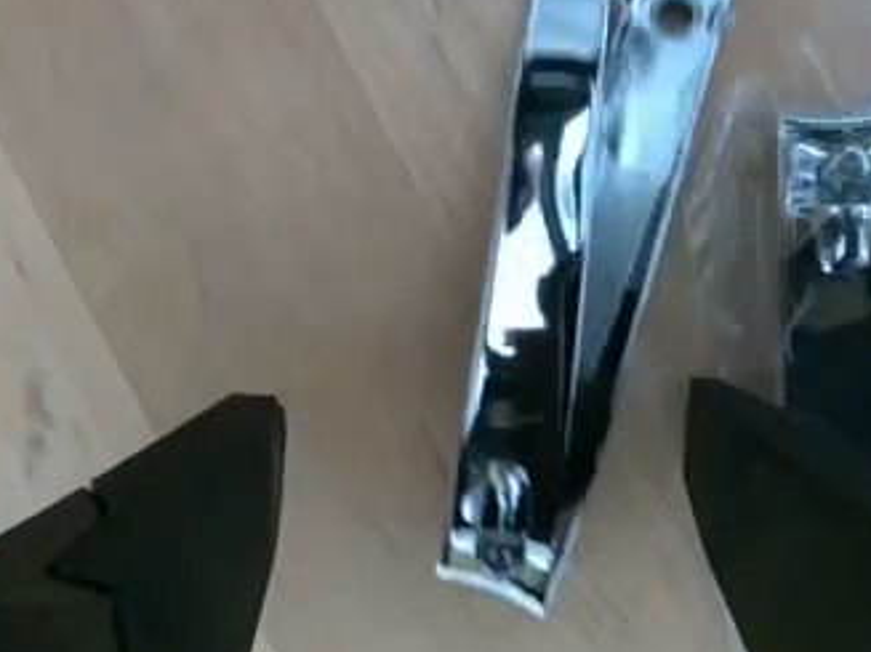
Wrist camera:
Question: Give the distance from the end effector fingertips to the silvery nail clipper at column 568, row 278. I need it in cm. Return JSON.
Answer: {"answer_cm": 2.1}

